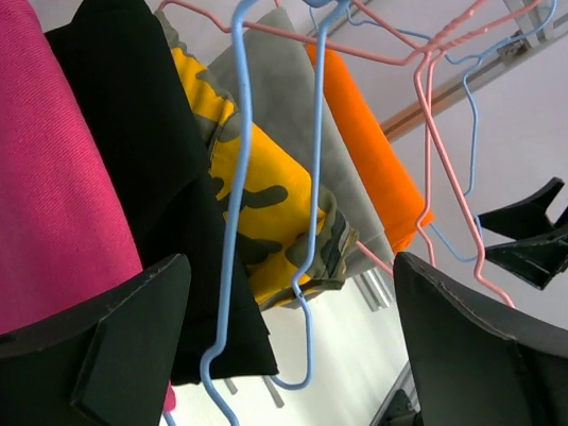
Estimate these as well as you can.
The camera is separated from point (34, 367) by 6 cm.
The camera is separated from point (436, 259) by 92 cm.
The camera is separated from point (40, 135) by 21 cm.
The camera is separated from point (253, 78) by 44 cm.
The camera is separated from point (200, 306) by 28 cm.
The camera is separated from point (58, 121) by 22 cm.
